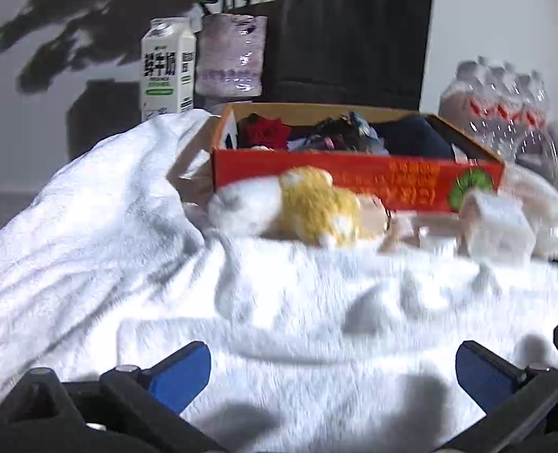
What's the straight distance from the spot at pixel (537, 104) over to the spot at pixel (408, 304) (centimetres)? It's about 64.0 centimeters.
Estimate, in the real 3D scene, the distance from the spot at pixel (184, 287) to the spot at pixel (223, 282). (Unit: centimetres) My estimate is 2.9 centimeters.
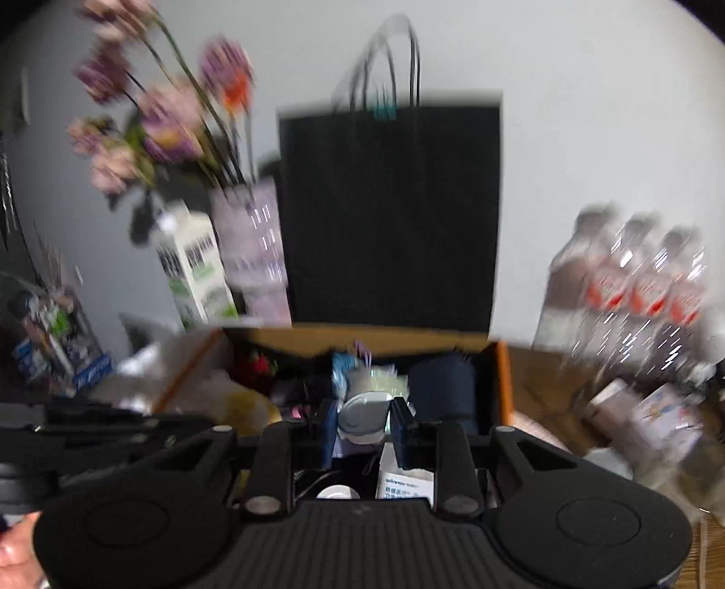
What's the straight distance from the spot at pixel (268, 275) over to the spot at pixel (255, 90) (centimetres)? It's about 27.6 centimeters.
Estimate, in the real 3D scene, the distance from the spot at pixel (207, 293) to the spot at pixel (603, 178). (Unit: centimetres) My estimate is 54.5 centimeters.
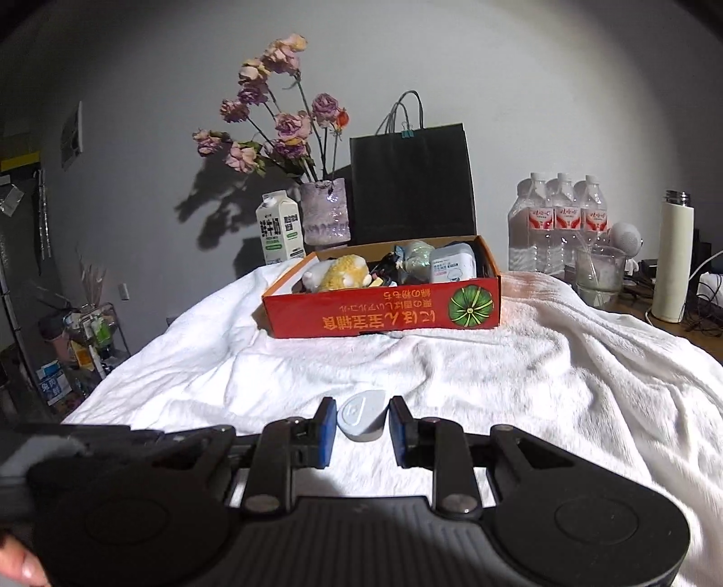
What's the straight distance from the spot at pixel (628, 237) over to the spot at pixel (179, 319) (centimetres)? It's about 84.8 centimeters.
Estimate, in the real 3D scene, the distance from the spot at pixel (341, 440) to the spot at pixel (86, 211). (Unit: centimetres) My estimate is 191.9 centimeters.
